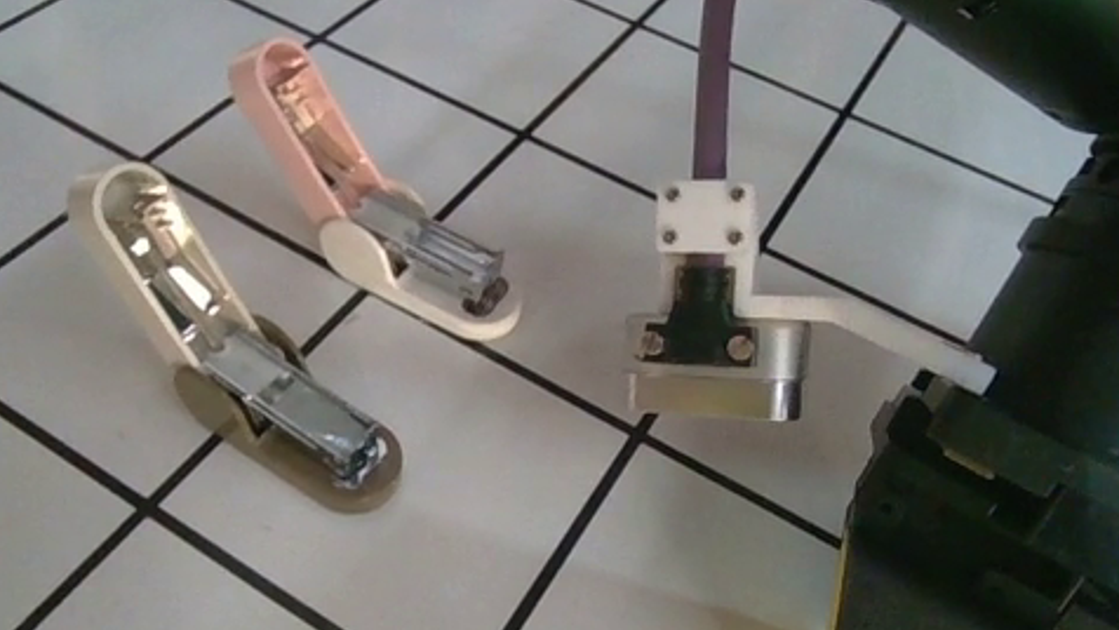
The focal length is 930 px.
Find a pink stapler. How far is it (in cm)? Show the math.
Pixel: (386, 245)
Edges: (230, 68), (493, 337)
Apparent size = √((493 - 230)² + (337 - 68)²) = 376 px
Actual size ≈ 11.1 cm
Distance = focal length × actual size / apparent size = 930 × 11.1 / 376 = 27.5 cm
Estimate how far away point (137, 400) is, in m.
0.27
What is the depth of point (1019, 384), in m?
0.18
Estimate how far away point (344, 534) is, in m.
0.25
